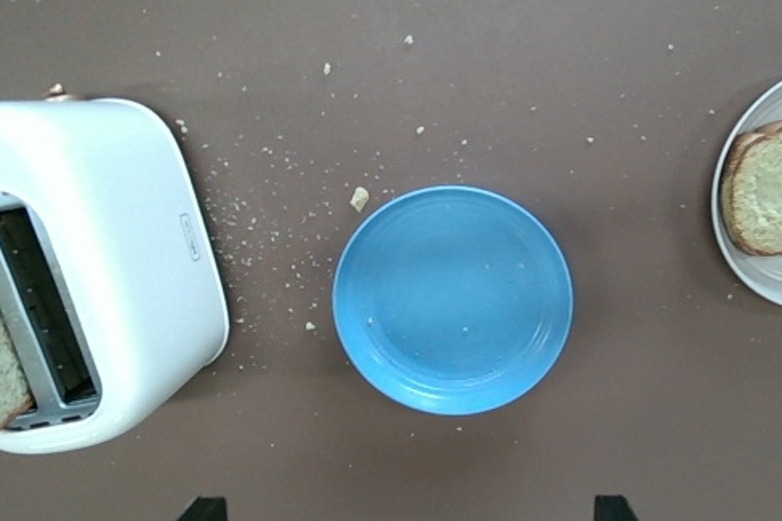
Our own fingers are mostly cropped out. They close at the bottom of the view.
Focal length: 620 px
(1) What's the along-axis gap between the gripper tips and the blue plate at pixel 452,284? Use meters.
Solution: 0.367 m.
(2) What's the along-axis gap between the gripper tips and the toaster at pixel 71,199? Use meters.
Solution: 0.208 m.
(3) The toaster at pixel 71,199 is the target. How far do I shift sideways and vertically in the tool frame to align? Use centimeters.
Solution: Left: 21.5 cm; up: 8.9 cm.
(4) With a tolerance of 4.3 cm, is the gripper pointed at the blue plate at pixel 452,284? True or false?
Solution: True.
